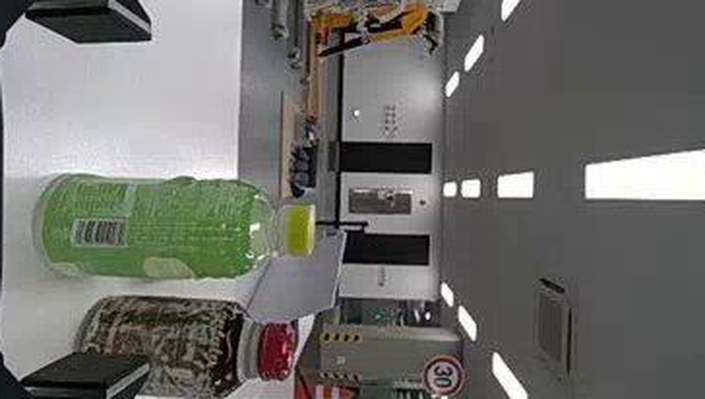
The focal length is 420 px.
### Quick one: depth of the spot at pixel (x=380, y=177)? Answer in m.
6.703 m

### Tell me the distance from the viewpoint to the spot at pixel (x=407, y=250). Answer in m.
6.898 m

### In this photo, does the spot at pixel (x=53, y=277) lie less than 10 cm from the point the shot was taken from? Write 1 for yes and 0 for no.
0

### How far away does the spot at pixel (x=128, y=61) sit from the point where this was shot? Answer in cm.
30.4 cm

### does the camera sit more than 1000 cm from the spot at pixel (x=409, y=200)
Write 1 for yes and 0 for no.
0

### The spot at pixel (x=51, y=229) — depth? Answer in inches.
8.6 in

